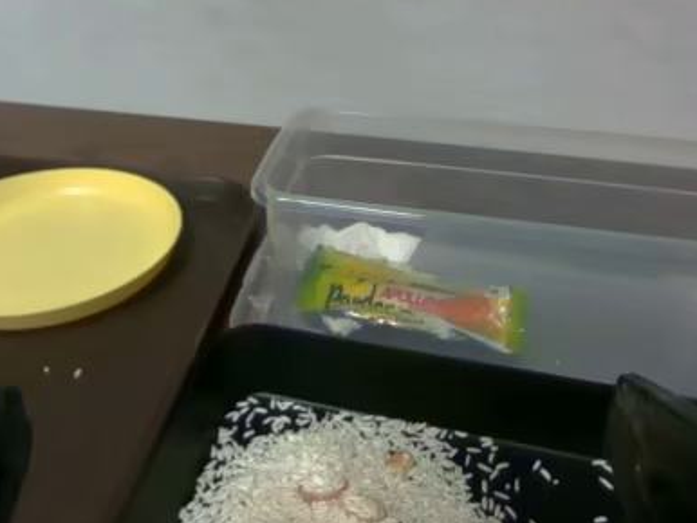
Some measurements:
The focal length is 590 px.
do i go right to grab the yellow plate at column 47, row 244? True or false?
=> False.
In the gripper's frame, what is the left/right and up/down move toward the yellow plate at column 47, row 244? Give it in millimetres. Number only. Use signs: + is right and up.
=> -187, -121
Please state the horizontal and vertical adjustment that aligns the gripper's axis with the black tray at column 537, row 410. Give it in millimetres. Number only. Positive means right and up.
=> 109, -127
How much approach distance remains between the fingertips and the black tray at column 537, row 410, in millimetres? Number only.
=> 142
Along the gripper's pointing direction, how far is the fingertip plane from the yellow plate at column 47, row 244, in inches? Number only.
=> 11.9
